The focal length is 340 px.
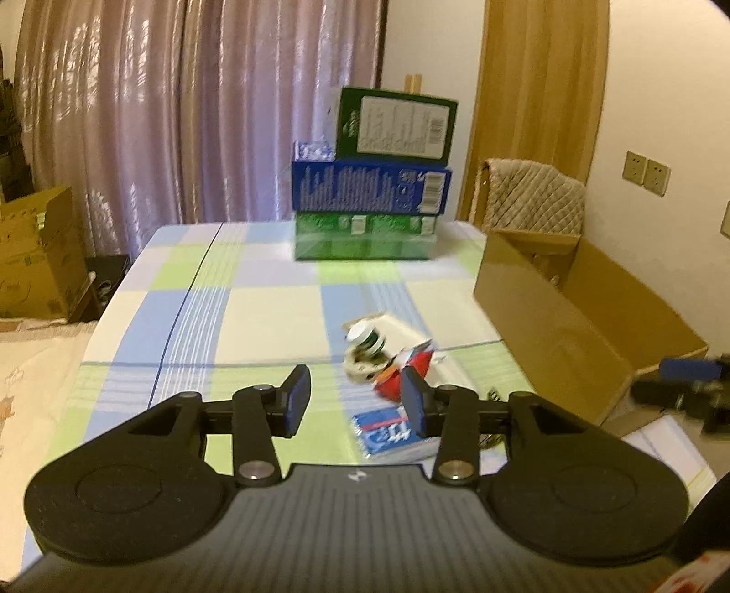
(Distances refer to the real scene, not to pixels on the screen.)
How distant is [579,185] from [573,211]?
8.8cm

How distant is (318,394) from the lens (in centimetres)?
36.8

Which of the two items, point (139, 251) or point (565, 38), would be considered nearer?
point (565, 38)

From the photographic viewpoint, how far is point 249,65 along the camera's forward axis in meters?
1.19

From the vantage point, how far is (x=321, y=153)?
0.58 meters

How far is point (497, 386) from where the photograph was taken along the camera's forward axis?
0.39 meters

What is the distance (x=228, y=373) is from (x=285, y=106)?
1310 mm

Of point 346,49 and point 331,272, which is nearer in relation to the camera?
point 331,272

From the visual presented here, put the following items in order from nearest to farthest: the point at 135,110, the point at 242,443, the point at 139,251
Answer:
1. the point at 242,443
2. the point at 135,110
3. the point at 139,251

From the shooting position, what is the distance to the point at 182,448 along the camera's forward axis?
0.203ft

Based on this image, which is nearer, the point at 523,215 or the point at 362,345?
the point at 362,345

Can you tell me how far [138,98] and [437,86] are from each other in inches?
49.36

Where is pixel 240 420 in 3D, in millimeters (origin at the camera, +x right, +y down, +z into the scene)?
(-30, 33, 79)

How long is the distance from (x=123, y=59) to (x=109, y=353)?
143.7cm

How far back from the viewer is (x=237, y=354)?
40.7cm

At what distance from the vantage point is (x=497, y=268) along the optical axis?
0.49 metres

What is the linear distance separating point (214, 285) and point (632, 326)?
27.08 inches

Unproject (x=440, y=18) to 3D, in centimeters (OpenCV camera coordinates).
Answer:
(25.7, -84.6, 78.5)

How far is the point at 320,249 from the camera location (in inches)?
24.13

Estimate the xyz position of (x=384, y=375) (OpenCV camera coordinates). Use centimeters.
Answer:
(2.9, 9.2, 36.1)

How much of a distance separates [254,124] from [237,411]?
59.82 inches

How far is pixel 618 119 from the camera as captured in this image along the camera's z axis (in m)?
0.73

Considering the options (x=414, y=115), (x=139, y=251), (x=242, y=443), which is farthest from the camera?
(x=139, y=251)
